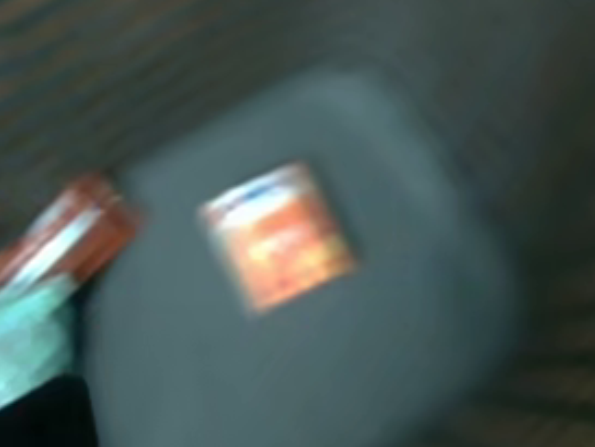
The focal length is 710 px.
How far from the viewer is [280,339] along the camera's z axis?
0.431 m

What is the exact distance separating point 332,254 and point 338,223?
0.065 feet

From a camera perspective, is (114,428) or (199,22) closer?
(199,22)

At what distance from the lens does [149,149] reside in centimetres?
43.5

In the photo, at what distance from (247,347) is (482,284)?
149 millimetres

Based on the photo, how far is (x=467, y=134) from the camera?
41.2 centimetres

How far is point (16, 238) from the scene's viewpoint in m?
0.427

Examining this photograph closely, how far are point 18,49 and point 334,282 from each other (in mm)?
224

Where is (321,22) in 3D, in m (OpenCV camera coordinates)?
(0.015, -0.118, 0.410)

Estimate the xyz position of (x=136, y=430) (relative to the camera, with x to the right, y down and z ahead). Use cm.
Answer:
(-8.8, 11.4, 41.9)

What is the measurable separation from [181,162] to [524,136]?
0.211 meters

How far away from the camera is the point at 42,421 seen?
0.292 feet

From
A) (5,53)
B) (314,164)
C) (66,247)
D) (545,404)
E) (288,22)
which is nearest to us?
(5,53)

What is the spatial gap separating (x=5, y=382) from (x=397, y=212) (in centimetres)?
23.7

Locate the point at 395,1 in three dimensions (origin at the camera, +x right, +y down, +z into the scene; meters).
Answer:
(0.055, -0.124, 0.384)

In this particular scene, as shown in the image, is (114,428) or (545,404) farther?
(114,428)

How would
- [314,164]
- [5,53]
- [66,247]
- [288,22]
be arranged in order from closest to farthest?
[5,53] → [288,22] → [66,247] → [314,164]

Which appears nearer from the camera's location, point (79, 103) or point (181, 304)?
point (79, 103)

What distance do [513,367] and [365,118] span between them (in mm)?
183

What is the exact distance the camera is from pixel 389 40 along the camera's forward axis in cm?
42.1

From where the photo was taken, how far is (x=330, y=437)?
1.367ft

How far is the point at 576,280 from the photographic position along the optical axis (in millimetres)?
368

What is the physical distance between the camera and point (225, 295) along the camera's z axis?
0.436 metres
